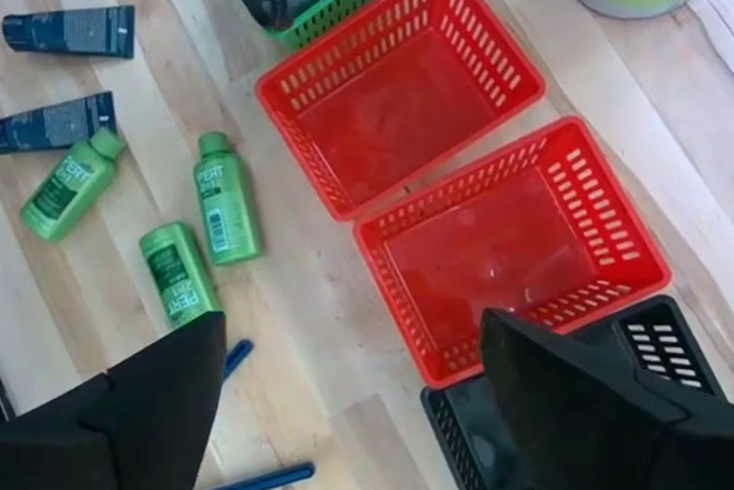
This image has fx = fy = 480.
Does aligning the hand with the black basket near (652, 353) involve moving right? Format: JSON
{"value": true}
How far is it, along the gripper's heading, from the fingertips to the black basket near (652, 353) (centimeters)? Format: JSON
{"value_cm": 16.2}
